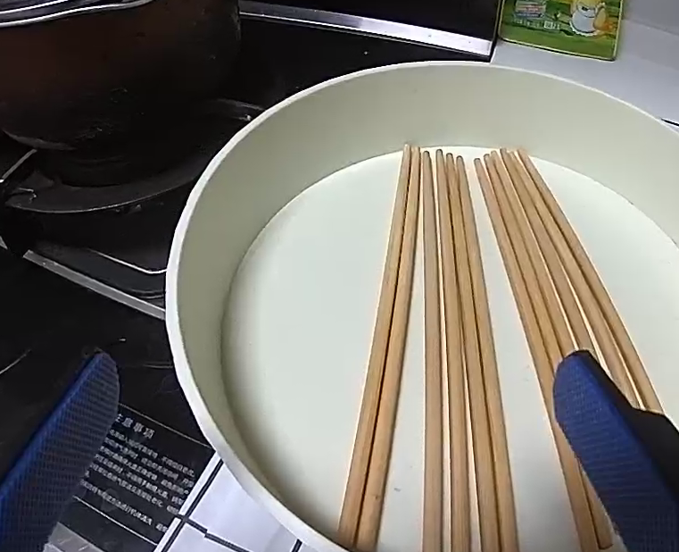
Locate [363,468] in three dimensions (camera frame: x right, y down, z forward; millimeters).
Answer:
(10, 77, 209)

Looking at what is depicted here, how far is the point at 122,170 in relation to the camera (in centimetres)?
30.1

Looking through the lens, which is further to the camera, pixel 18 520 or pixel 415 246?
pixel 415 246

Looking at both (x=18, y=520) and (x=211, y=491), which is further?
(x=211, y=491)

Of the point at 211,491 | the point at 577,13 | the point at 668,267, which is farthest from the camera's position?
the point at 577,13

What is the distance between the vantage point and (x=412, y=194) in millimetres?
310

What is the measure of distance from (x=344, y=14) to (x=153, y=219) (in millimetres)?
336

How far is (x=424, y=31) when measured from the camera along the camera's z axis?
0.497m

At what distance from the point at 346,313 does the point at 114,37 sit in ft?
0.589

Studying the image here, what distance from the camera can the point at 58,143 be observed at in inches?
11.04

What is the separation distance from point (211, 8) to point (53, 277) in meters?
0.188

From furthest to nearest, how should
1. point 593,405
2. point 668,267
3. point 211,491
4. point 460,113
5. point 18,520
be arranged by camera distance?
1. point 460,113
2. point 668,267
3. point 211,491
4. point 593,405
5. point 18,520

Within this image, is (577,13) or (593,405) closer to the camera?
(593,405)

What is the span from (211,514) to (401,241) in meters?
0.165

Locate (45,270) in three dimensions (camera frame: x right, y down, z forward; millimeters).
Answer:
(-185, 1, 309)

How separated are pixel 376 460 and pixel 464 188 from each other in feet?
0.565

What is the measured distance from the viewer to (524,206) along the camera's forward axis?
304 mm

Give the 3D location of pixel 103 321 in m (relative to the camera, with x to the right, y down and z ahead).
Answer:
(-0.133, 0.028, 0.288)

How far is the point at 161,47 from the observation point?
0.260m

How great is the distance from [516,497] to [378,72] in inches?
9.26

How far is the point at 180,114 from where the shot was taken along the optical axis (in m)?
0.300

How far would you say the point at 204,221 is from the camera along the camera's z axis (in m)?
0.238

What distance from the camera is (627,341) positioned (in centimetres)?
24.2
